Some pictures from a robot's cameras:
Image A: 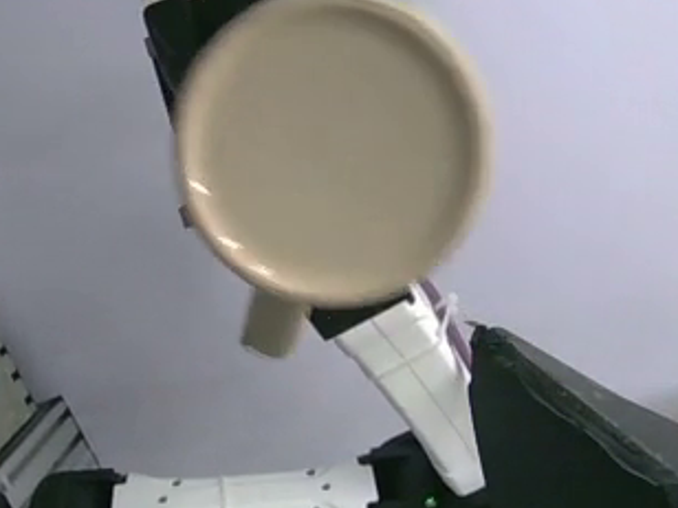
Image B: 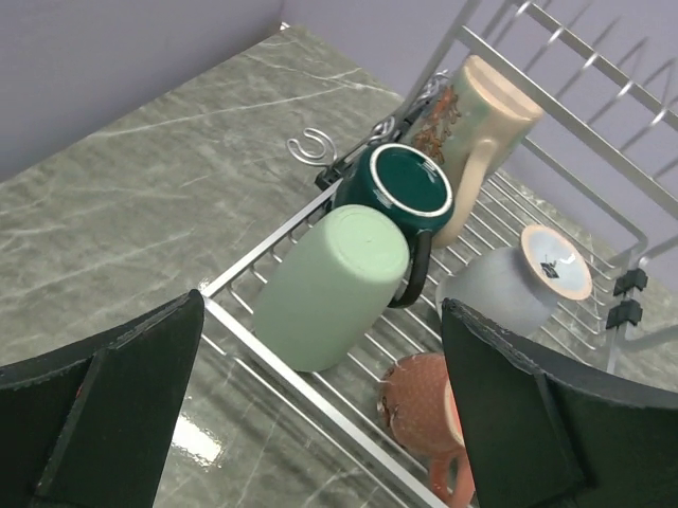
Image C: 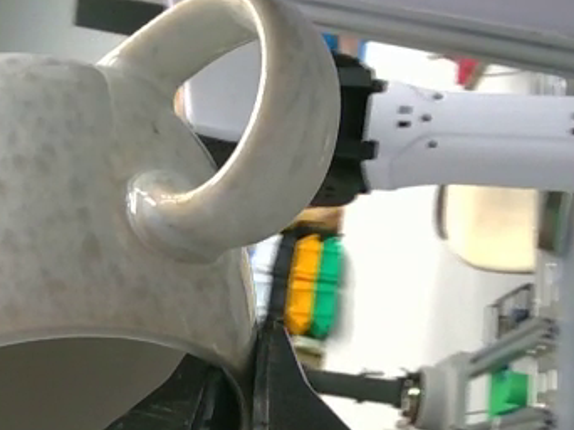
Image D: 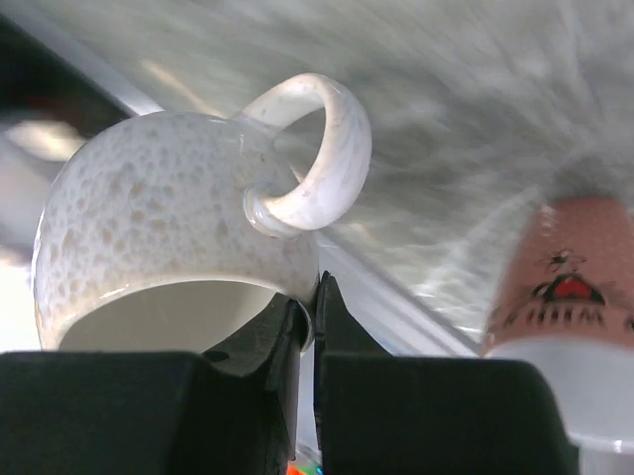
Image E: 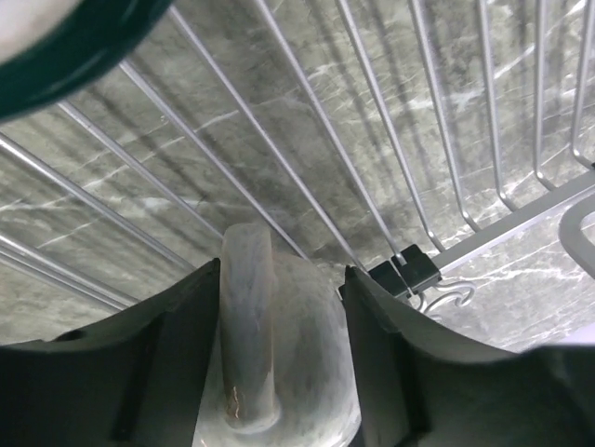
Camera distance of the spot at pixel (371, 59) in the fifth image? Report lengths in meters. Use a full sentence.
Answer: From where the picture was taken, the spot at pixel (371, 59) in the fifth image is about 0.181 m away.
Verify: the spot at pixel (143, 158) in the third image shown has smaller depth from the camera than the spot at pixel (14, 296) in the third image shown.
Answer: no
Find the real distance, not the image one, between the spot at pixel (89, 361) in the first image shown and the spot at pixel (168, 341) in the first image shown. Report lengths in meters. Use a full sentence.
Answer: From the spot at pixel (89, 361) in the first image shown to the spot at pixel (168, 341) in the first image shown it is 0.092 m.
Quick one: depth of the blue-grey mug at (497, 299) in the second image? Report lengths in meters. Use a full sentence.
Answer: The camera is separated from the blue-grey mug at (497, 299) in the second image by 0.316 m.
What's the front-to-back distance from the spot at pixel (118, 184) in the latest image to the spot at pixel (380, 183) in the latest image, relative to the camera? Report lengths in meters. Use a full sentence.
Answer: The spot at pixel (380, 183) in the latest image is more remote from the camera than the spot at pixel (118, 184) in the latest image by 0.055 m.
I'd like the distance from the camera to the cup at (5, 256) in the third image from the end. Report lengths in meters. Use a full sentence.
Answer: The cup at (5, 256) in the third image from the end appears at a camera distance of 0.096 m.
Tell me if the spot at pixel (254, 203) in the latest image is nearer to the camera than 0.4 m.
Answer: yes
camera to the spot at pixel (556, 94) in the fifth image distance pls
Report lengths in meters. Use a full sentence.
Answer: The estimated depth of the spot at pixel (556, 94) in the fifth image from the camera is 0.233 m.
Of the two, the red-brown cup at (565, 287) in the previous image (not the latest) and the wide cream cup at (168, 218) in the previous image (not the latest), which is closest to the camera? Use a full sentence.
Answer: Depth-wise, of the red-brown cup at (565, 287) in the previous image (not the latest) and the wide cream cup at (168, 218) in the previous image (not the latest), the nearer is the wide cream cup.
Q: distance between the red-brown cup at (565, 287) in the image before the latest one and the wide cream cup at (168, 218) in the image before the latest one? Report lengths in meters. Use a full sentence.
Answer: Going straight from the red-brown cup at (565, 287) in the image before the latest one to the wide cream cup at (168, 218) in the image before the latest one covers 0.127 m.
